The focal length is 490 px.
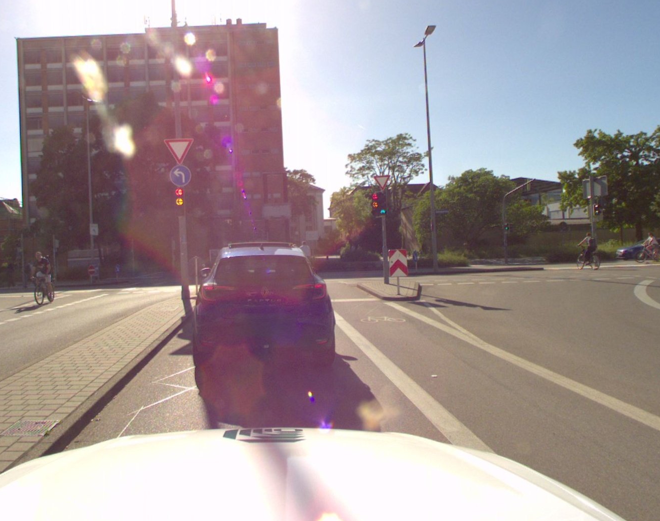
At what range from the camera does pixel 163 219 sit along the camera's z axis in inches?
1998

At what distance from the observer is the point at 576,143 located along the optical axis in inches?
2039

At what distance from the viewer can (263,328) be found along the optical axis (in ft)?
18.8

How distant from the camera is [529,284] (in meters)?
16.9

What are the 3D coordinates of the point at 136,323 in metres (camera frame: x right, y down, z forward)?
(-3.76, 1.21, 8.93)

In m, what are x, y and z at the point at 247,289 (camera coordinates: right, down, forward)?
(-1.03, 0.34, 5.71)

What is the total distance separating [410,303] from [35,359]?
29.3 ft

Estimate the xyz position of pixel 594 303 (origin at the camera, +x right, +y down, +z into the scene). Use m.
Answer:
(6.06, 0.97, 12.65)

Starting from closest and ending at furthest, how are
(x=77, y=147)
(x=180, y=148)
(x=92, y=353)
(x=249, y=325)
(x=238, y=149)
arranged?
(x=249, y=325), (x=92, y=353), (x=180, y=148), (x=77, y=147), (x=238, y=149)

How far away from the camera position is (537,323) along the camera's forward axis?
9.82 m

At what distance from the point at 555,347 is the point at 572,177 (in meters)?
49.1

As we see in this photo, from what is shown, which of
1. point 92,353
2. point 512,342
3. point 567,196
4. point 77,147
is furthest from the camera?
point 567,196

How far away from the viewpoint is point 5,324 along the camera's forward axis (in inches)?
404

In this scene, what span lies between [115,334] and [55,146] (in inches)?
1885

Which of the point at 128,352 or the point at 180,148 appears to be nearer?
the point at 128,352

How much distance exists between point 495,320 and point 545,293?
527 centimetres

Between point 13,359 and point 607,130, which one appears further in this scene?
point 607,130

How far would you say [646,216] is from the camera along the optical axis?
2150 inches

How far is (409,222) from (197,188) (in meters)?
26.5

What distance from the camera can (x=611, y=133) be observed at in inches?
2001

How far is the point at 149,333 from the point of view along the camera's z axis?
7.80 metres

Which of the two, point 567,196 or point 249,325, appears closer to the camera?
point 249,325

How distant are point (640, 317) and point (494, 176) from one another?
3613 cm
